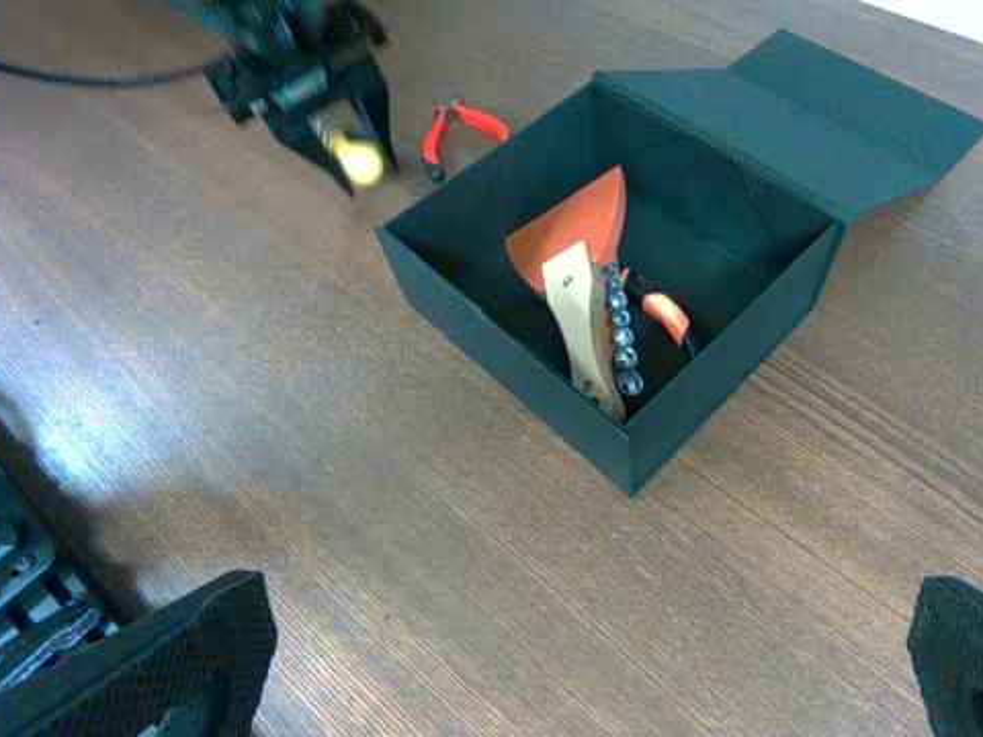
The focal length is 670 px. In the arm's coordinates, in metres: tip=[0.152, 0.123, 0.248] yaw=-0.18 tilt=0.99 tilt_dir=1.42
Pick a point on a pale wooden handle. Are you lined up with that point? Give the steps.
Pale wooden handle: at (576, 287)
Spot straight below the gripper: (613, 728)
Error right in the picture ~ -0.021 m
Error up in the picture ~ 0.235 m
Picture right, in the arm's axes = (cos(yaw), sin(yaw)) = (cos(-0.18), sin(-0.18)) = (0.984, -0.179)
Picture up, in the arm's axes = (-sin(yaw), cos(yaw)) = (0.179, 0.984)
Move = error right * picture right + error up * picture up = -0.021 * (0.984, -0.179) + 0.235 * (0.179, 0.984) = (0.021, 0.235) m
Goal = tip + move = (0.152, 0.123) + (0.021, 0.235) = (0.173, 0.358) m
Distance to move = sqrt(0.021**2 + 0.235**2) = 0.236 m
Lined up (within 0.02 m)? 0.236 >= 0.02, so no
